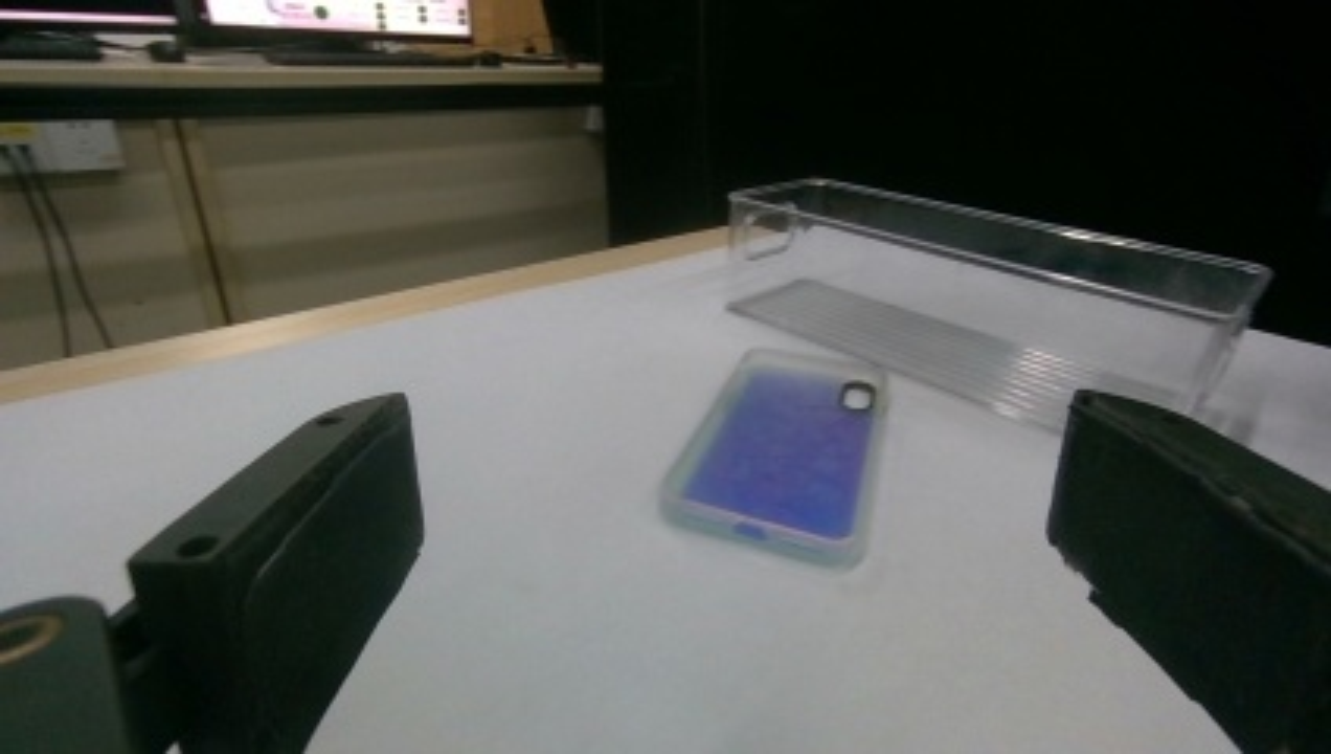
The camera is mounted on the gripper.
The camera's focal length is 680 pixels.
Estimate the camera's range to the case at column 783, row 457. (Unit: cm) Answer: 28.8 cm.
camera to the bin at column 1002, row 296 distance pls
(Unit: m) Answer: 0.323 m.
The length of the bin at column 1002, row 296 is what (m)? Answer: 0.245 m.
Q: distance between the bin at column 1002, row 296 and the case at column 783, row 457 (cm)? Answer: 13.7 cm.
